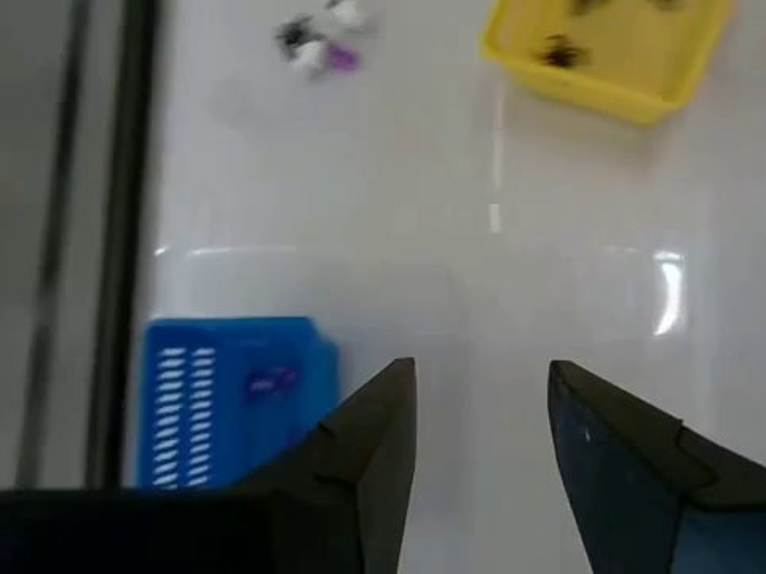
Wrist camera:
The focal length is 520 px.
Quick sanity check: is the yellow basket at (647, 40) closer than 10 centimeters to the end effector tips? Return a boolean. False
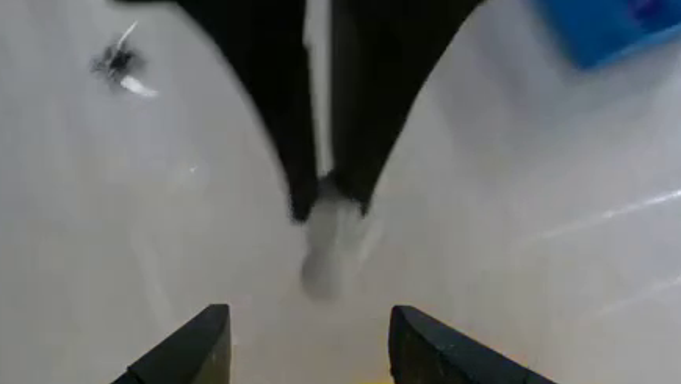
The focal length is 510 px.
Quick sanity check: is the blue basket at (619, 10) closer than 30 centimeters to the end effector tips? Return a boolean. True
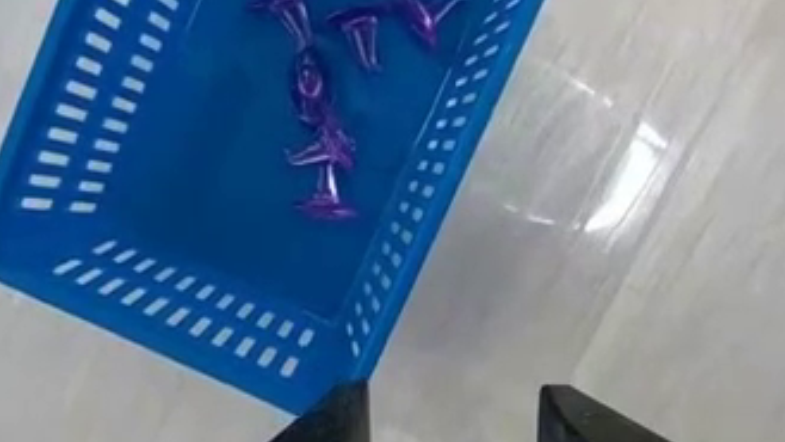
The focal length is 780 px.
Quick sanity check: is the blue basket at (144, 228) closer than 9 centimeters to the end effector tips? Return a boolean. False
